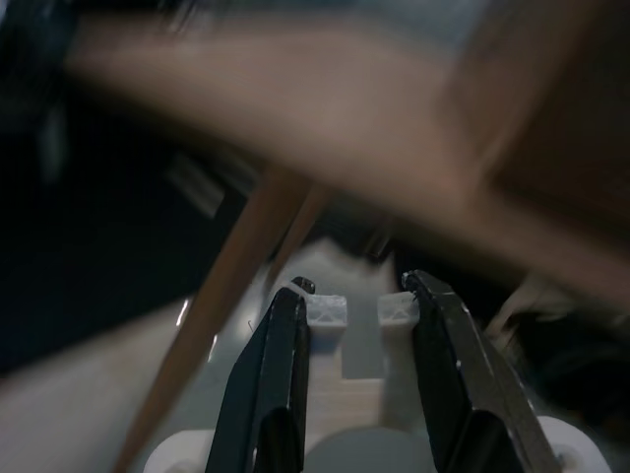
camera range to pixel 476,364: 7.1 centimetres
pixel 378,185 distance from viewpoint: 23.8 centimetres
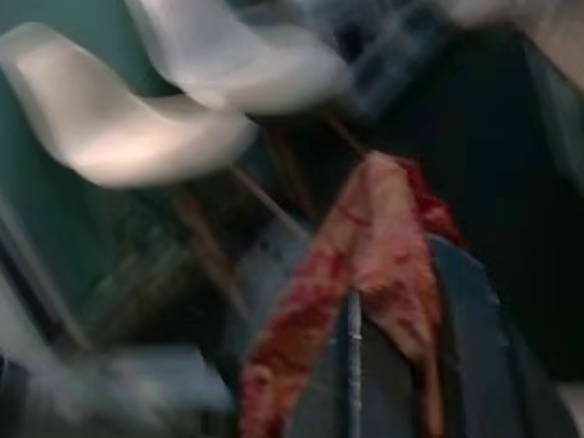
camera range to pixel 367,400: 7.7 centimetres
pixel 124,387 distance from viewpoint: 40.2 centimetres
